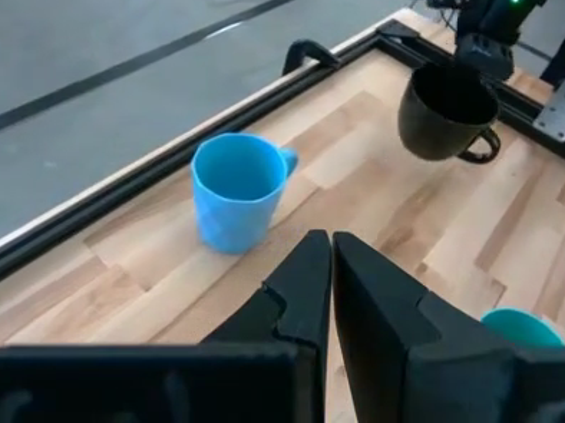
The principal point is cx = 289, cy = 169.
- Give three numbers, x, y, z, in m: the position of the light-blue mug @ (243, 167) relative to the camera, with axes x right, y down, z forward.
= (-0.048, -0.003, 0.483)
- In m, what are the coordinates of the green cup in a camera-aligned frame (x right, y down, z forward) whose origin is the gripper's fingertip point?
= (0.159, 0.097, 0.241)
